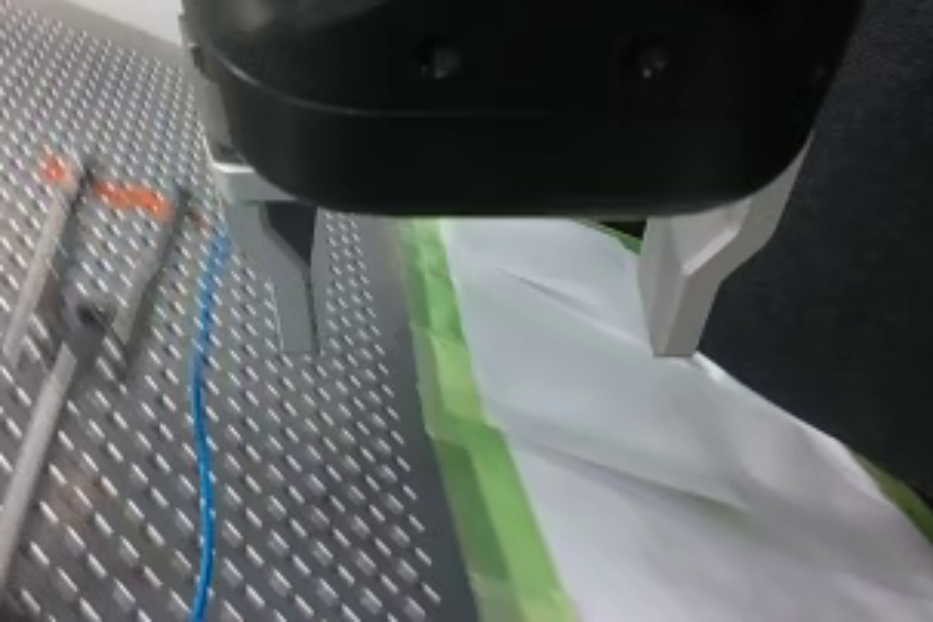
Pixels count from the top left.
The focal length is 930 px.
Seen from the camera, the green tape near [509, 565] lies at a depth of 0.444 m.
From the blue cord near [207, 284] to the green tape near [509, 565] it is 0.228 m.
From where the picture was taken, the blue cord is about 0.532 m away.
